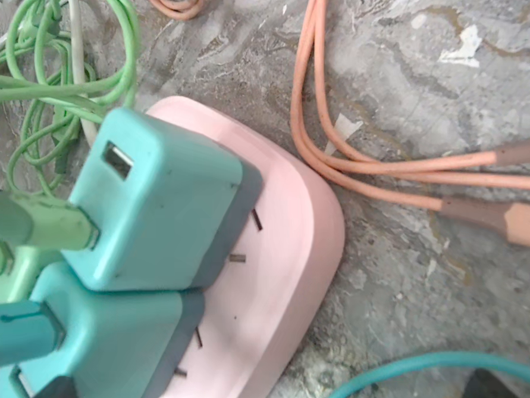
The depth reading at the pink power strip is 0.12 m.
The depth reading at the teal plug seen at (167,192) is 0.10 m.
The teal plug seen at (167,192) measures 0.05 m across.
